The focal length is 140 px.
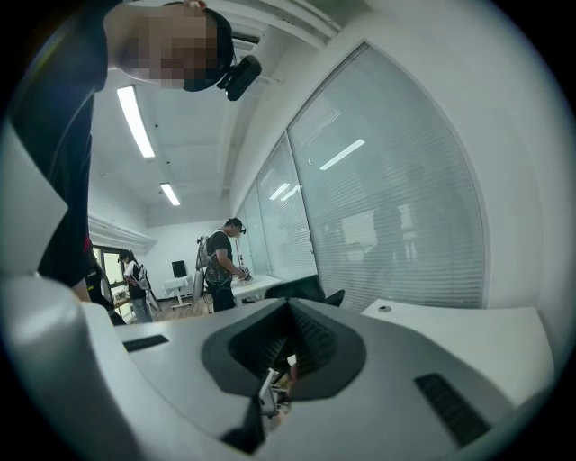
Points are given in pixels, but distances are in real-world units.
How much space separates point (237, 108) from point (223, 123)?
1.651ft

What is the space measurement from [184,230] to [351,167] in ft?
16.203

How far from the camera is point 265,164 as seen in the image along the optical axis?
1.765 metres

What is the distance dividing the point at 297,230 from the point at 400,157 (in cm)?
99.4

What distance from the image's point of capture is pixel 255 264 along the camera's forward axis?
8.981 feet

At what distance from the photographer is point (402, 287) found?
0.564 meters

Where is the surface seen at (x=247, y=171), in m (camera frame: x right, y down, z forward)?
(-0.787, -1.125, 2.376)

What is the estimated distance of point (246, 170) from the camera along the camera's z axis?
2474mm

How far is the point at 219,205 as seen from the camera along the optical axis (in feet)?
14.424

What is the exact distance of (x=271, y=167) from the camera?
1.631 meters

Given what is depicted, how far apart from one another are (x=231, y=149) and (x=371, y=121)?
2957 millimetres

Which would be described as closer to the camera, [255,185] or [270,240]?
[270,240]

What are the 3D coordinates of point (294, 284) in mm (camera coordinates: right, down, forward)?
(23, 251, 625)

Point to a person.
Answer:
[221,256]

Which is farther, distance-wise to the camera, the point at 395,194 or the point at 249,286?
the point at 249,286

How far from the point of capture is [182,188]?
339.4 cm

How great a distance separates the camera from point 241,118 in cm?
195.5

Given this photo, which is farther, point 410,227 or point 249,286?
point 249,286
